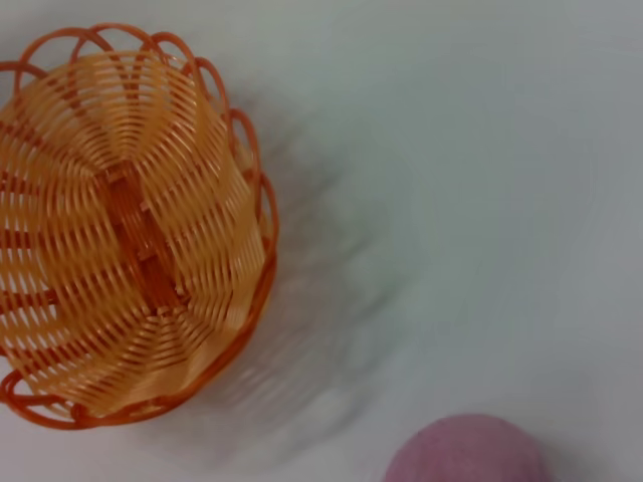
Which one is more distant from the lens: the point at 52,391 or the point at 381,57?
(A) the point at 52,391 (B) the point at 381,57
(B)
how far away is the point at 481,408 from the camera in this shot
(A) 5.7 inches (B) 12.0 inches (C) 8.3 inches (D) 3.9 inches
(C)
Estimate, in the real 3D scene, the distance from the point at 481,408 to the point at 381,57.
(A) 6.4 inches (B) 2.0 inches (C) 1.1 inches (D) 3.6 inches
(A)
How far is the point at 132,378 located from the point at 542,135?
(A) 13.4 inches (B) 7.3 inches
(B)
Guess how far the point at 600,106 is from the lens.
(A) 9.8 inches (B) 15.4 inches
(A)
